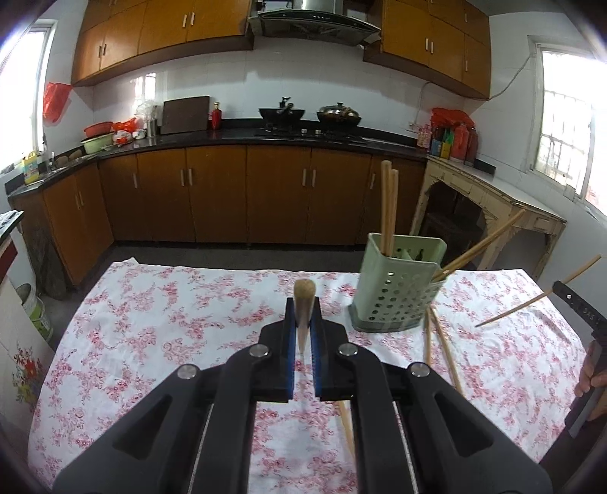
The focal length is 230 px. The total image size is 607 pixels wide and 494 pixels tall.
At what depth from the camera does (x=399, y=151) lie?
1.40m

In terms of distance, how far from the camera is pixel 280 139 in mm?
1225

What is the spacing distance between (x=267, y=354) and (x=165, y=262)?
1.61m

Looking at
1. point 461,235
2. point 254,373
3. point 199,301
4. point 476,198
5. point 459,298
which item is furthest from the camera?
point 461,235

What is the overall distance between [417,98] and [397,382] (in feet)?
7.43

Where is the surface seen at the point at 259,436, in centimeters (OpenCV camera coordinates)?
(-4.8, 20.9, 19.3)

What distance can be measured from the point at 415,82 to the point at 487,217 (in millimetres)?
1480

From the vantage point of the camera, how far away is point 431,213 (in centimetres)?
132.2

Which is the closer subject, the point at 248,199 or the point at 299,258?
the point at 248,199

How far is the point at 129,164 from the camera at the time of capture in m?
1.15

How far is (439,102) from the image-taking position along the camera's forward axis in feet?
5.18

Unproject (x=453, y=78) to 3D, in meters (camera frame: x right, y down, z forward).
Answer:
(1.173, -1.317, 1.156)

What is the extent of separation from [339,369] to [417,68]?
80.34 inches

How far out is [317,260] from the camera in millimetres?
1570

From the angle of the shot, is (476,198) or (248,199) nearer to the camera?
(476,198)

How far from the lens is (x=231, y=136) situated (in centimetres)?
123.2

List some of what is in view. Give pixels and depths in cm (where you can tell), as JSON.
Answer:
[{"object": "wooden chopstick", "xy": [304, 300]}, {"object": "table", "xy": [171, 304], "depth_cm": 34.0}, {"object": "green perforated utensil holder", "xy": [398, 285], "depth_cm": 28.7}]

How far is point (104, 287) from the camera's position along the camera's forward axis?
0.34m
